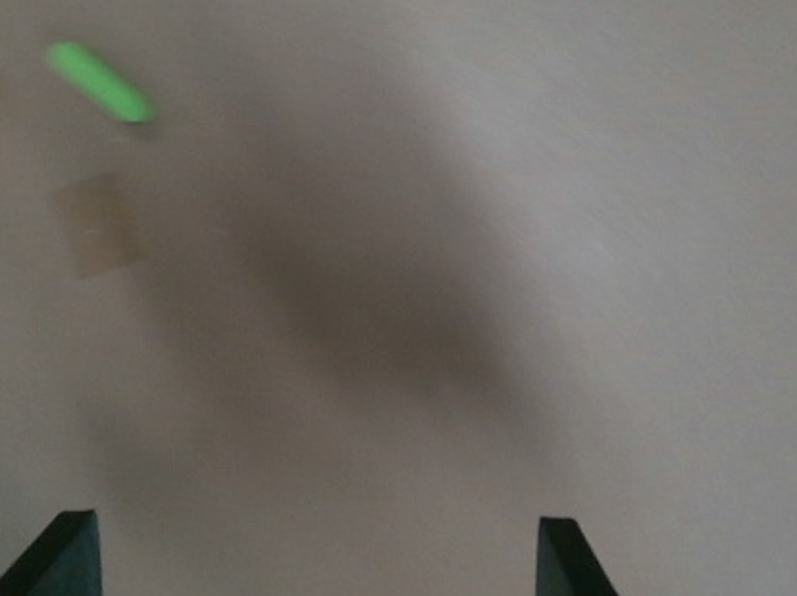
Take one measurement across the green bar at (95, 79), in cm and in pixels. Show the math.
True size ≈ 3.7 cm
Opposite edges: (52, 45), (147, 119)
Size in pixels = √((147 - 52)² + (119 - 45)²) = 120 px
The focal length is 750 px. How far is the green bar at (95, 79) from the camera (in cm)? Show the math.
Distance from the camera = focal length · true size / size in pixels = 750 · 3.7 / 120 = 23.1 cm
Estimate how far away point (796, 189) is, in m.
0.223
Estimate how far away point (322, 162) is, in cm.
23.2
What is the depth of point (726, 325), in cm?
23.1
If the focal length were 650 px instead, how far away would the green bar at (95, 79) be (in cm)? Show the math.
Distance from the camera = focal length · true size / size in pixels = 650 · 3.7 / 120 = 20.0 cm
